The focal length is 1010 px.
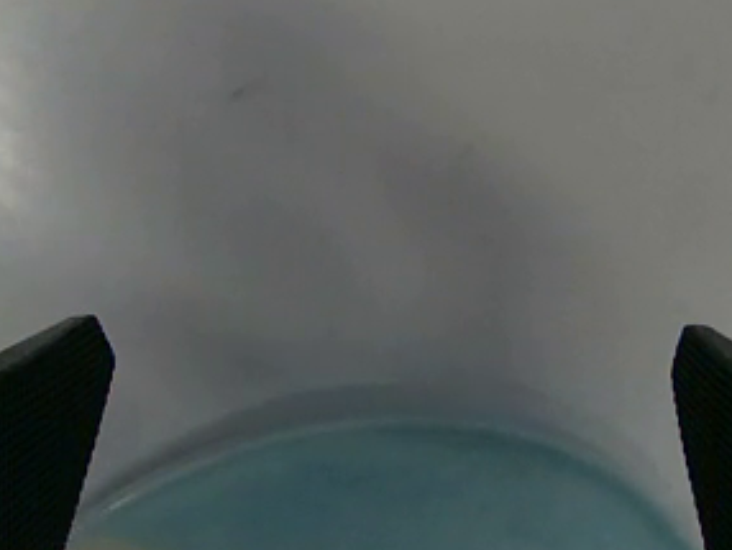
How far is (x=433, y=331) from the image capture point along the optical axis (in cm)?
23.2

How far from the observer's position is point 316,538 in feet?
0.792

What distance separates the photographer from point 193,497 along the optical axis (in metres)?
0.234

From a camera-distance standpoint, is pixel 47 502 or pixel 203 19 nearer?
pixel 47 502

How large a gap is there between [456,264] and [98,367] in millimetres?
99

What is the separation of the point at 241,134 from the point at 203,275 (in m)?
0.032

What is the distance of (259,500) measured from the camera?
23.6 cm

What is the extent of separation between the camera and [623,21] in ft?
0.705

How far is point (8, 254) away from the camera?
0.211m

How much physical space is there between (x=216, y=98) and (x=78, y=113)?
2.8 centimetres

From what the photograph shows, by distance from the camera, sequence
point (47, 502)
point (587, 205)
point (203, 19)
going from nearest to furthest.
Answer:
point (47, 502)
point (203, 19)
point (587, 205)

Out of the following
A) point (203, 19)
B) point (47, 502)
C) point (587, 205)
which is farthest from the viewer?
point (587, 205)

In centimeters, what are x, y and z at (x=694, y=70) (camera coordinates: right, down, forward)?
(7.5, -4.7, 22.1)

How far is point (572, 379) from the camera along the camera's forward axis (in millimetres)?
242

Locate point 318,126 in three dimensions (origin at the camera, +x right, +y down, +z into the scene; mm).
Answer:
(-10, -32, 212)

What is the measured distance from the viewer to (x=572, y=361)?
24.0 centimetres

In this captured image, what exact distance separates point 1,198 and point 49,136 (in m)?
0.016

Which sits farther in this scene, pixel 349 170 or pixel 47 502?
pixel 349 170

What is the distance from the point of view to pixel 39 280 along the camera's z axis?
8.41 inches

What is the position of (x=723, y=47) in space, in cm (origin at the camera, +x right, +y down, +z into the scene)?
(8.1, -5.2, 22.0)

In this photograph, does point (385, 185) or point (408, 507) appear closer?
point (385, 185)

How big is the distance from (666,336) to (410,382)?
64 mm
